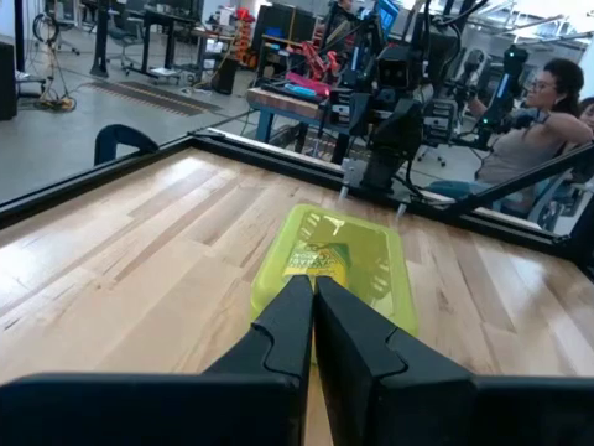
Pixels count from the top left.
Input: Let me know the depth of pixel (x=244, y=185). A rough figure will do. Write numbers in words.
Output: Sixty-four centimetres
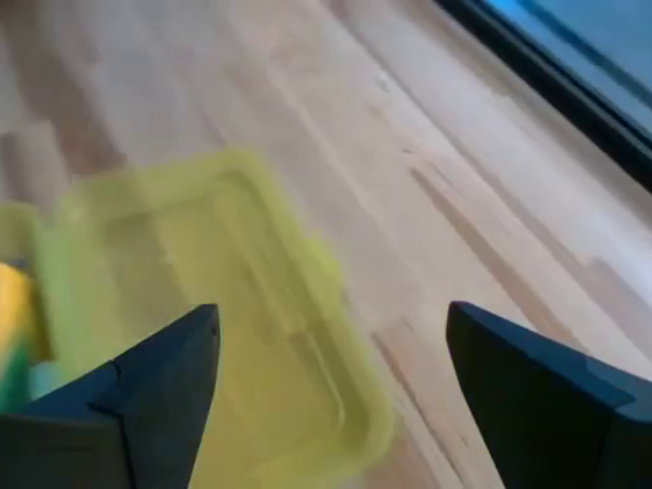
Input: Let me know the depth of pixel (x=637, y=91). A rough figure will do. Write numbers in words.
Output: Thirty-seven centimetres
